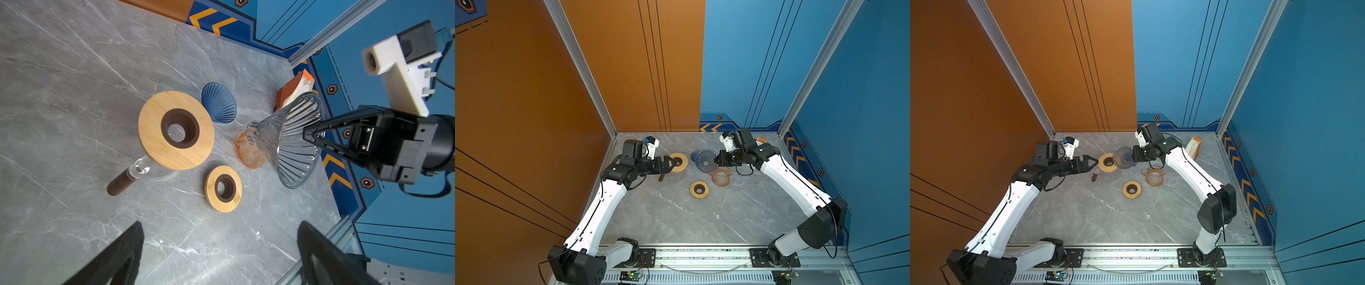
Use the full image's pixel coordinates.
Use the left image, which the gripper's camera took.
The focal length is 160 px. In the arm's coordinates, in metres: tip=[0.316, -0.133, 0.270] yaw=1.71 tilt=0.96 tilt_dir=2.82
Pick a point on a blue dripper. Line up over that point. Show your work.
Blue dripper: at (219, 102)
Going straight down, the gripper lands at: (146, 213)
Gap right in the image: about 0.130 m
Gap up in the image: about 0.241 m
Image right, in the arm's axes = (cos(yaw), sin(yaw)) = (cos(1.71), sin(1.71)) = (-0.139, 0.990)
Image up, in the arm's axes = (-sin(yaw), cos(yaw)) = (-0.990, -0.139)
Move = gap right * image right + gap up * image up = 0.130 * (-0.139, 0.990) + 0.241 * (-0.990, -0.139) = (-0.257, 0.095) m
Goal = tip + move = (0.316, -0.133) + (-0.257, 0.095) = (0.059, -0.038) m
Length of the move = sqrt((-0.257)^2 + 0.095^2) = 0.274 m
Lined up before the move (within 0.02 m)? 0.274 >= 0.02, so no
